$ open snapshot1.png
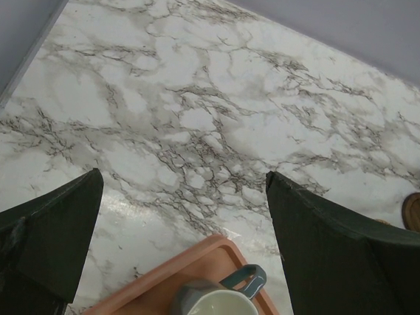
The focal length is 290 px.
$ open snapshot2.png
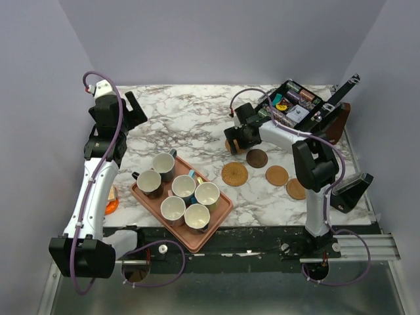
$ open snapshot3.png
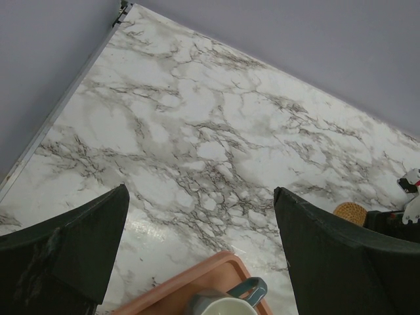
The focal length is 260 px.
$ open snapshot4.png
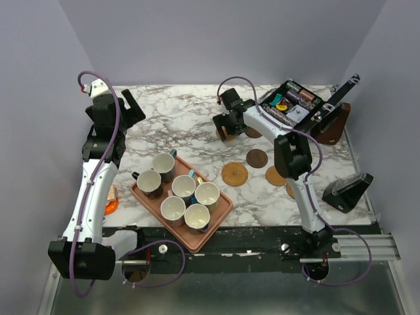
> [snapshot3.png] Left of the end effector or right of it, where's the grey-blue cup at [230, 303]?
Right.
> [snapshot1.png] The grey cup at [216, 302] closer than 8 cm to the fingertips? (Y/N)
N.
